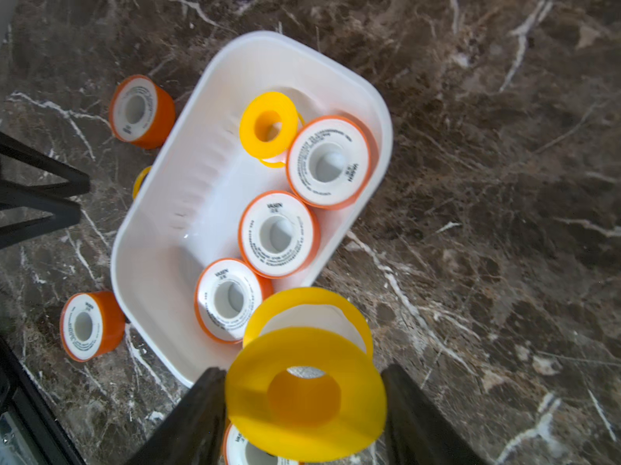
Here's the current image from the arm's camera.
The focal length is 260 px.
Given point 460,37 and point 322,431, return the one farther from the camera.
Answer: point 460,37
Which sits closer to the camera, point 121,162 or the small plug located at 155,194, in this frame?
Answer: small plug not found
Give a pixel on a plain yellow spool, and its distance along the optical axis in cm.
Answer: 305,396, 10.2 cm
